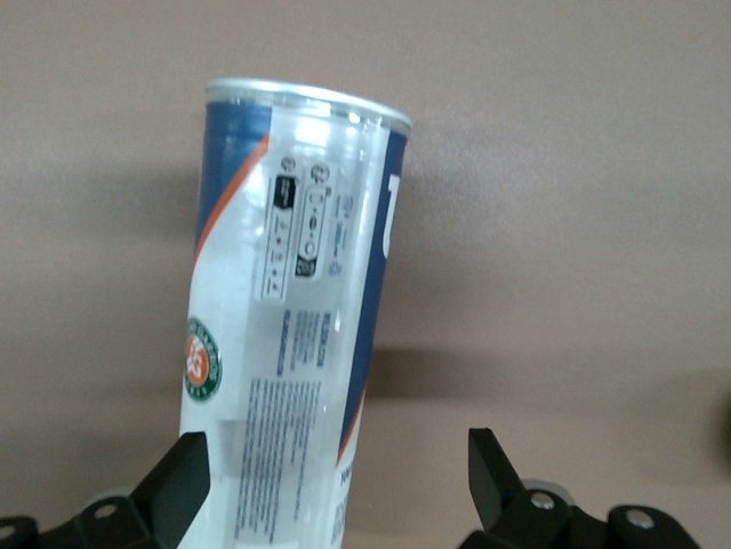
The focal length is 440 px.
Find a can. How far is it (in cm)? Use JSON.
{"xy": [291, 309], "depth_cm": 14.3}
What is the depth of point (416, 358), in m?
0.22
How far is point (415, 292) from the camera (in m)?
0.21
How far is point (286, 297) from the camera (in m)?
0.14
